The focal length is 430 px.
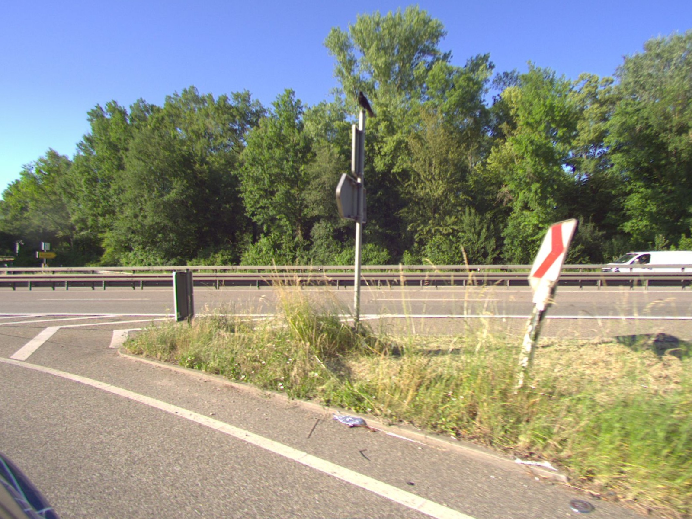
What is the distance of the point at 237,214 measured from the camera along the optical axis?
59.4 m

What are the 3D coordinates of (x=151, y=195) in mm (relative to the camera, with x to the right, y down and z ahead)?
(-19124, -6092, 42731)

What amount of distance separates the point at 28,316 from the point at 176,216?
108ft

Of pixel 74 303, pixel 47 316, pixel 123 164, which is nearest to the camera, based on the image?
pixel 47 316

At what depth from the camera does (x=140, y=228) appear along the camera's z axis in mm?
43394

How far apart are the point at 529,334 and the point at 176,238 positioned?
138 feet

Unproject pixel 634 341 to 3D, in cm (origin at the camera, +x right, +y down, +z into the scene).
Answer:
(452, 124, 669)

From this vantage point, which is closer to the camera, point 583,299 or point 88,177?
point 583,299

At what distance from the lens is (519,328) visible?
8.51 m

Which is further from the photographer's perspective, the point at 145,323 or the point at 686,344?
the point at 145,323

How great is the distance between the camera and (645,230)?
37.8 meters

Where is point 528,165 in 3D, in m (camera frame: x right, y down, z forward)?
(14.09, -7.02, 33.12)

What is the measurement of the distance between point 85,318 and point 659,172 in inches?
1881

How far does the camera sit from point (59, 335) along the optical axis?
8425 millimetres

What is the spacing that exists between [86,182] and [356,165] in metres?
51.8

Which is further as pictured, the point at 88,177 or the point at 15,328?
the point at 88,177

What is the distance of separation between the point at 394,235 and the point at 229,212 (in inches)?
794

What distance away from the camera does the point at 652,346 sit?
6.39 m

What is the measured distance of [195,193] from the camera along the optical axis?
51463 millimetres

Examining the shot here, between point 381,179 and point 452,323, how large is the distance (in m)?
35.4

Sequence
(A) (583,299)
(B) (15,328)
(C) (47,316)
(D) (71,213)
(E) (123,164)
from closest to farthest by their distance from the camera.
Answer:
(B) (15,328) → (C) (47,316) → (A) (583,299) → (E) (123,164) → (D) (71,213)

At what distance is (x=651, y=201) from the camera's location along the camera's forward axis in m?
40.0

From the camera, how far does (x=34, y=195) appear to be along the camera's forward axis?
198 ft
